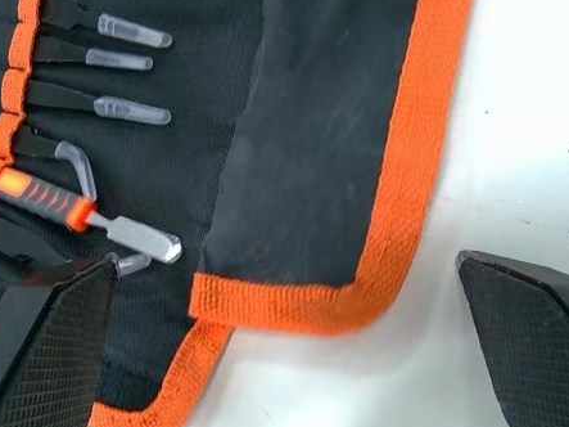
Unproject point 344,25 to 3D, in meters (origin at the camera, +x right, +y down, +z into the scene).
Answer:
(0.014, -0.043, 0.116)

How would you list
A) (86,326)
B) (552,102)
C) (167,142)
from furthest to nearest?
(167,142), (552,102), (86,326)

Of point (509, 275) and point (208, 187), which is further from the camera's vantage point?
point (208, 187)

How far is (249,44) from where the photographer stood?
12.9cm

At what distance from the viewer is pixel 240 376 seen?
11.6cm

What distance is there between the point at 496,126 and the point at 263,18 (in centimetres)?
5.9

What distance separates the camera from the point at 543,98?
10.6 cm

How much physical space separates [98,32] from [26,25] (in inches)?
1.07

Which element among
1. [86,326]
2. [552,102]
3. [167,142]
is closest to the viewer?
[86,326]

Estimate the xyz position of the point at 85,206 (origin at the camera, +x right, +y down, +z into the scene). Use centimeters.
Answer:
(-5.3, -0.2, 13.2)

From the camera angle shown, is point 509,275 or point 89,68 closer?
point 509,275

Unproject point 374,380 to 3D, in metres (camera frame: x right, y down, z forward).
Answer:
(0.018, 0.034, 0.106)

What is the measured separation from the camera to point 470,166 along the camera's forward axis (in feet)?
0.357

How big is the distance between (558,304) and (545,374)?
0.45 inches

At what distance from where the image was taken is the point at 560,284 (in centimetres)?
7.7

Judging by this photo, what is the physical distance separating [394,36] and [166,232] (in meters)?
0.072

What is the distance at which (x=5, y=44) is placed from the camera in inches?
6.17

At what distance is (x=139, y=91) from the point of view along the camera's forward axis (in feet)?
0.463

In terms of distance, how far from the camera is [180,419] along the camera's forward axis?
11.8 cm

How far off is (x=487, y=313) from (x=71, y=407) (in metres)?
0.073

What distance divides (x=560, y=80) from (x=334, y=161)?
4.8 centimetres

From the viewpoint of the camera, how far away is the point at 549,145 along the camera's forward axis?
104 millimetres

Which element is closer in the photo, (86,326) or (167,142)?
(86,326)
